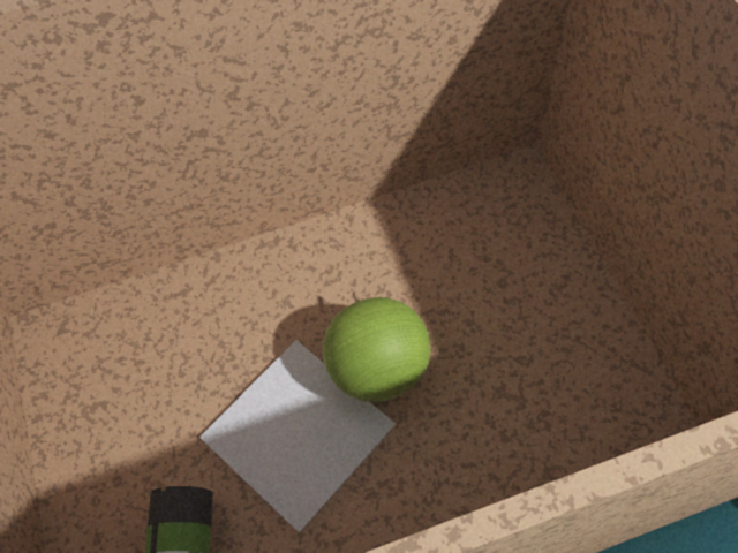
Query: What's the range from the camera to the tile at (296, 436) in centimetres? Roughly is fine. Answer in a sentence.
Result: Seen from the camera, the tile at (296, 436) lies at a depth of 44 cm.
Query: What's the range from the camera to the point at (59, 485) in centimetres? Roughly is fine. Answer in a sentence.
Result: Seen from the camera, the point at (59, 485) lies at a depth of 44 cm.
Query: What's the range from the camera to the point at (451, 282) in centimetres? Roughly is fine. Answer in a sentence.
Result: Seen from the camera, the point at (451, 282) lies at a depth of 49 cm.
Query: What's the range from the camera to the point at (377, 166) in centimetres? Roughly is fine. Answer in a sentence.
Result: Seen from the camera, the point at (377, 166) lies at a depth of 49 cm.
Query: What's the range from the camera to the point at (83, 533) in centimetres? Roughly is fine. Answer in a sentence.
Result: Seen from the camera, the point at (83, 533) lies at a depth of 43 cm.
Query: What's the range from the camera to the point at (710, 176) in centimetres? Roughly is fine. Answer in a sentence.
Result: Seen from the camera, the point at (710, 176) lies at a depth of 35 cm.
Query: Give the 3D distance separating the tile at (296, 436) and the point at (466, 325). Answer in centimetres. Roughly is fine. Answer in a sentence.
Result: The point at (466, 325) lies at a distance from the tile at (296, 436) of about 12 cm.
